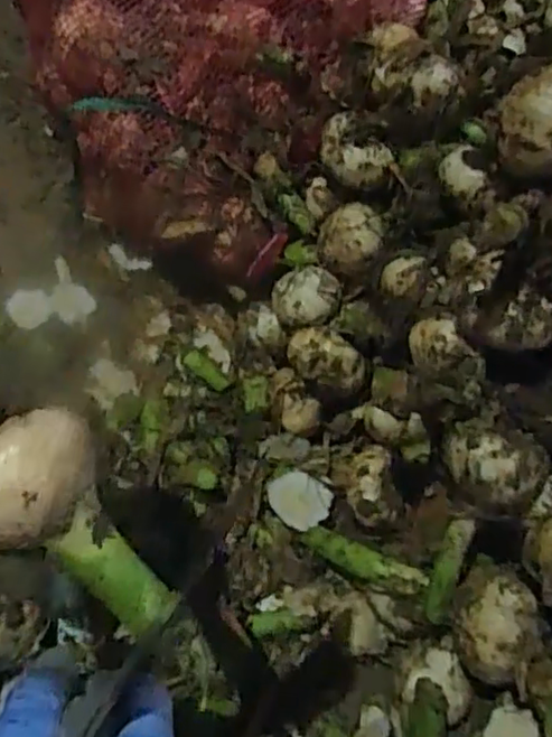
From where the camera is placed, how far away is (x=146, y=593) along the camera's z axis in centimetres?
30.7

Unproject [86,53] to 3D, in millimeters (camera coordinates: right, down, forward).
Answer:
(-137, -229, 480)

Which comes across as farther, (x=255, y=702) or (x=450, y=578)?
(x=255, y=702)

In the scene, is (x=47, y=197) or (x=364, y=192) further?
(x=47, y=197)

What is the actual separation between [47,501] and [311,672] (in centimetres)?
30.1

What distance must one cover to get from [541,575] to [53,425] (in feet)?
0.899

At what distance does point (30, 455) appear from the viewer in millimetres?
274

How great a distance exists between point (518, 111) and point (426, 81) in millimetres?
126

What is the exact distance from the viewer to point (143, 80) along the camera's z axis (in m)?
0.482

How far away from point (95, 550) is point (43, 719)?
62 mm

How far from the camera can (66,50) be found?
48.6 centimetres

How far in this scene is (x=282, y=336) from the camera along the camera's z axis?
534 mm

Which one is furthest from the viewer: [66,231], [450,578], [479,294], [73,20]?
[66,231]

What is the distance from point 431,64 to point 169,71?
188 millimetres

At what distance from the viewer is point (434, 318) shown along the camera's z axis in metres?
0.417

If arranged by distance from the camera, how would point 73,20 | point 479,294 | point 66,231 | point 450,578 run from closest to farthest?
point 479,294 < point 450,578 < point 73,20 < point 66,231

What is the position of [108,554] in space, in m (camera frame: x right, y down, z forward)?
(-0.072, 0.079, 0.303)

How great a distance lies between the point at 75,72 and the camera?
50.4cm

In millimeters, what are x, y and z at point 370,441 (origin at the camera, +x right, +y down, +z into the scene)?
(71, 55, 532)

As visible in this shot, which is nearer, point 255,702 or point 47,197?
point 255,702

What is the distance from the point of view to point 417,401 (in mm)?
385

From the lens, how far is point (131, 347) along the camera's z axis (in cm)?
55.6

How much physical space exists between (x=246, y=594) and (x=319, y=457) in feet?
0.362
